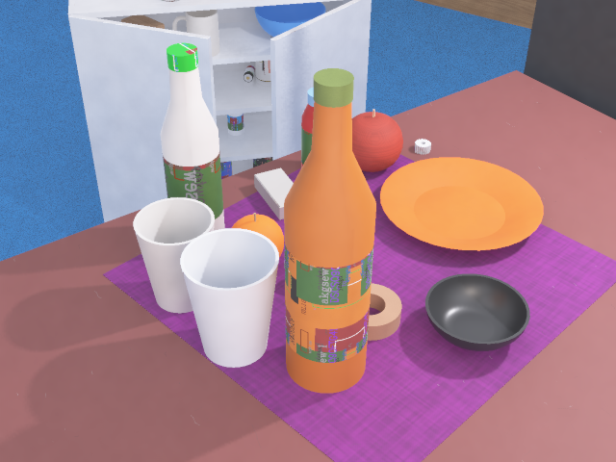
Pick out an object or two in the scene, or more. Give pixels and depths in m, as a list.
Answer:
- cup [166, 257]: 0.798 m
- bowl [476, 312]: 0.853 m

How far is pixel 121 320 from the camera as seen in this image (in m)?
0.847

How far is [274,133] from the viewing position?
6.486 feet

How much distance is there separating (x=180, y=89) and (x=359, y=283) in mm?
278

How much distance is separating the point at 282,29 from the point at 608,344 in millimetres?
1460

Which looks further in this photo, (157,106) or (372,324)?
(157,106)

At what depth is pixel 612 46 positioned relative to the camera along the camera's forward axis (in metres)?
1.180

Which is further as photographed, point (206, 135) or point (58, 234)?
point (58, 234)

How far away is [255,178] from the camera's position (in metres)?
1.023

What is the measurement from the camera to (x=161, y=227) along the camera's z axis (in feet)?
2.809

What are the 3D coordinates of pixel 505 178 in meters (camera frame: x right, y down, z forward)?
(0.242, -0.064, 1.027)

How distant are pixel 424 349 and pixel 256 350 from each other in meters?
0.164

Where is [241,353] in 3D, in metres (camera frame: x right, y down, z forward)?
(-0.062, 0.115, 0.782)

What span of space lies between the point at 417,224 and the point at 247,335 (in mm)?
287

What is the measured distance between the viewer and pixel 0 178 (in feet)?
8.874

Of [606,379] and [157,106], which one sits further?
[157,106]

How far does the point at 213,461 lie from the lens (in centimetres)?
71.0

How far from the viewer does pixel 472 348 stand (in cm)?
78.9
